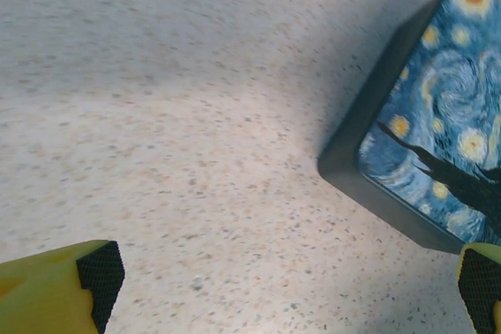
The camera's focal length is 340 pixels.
(1) Would you say the box at (459,117) is left or right of the gripper?
Solution: Right
(2) distance camera the box at (459,117)
Measure in cm.
Solution: 22 cm
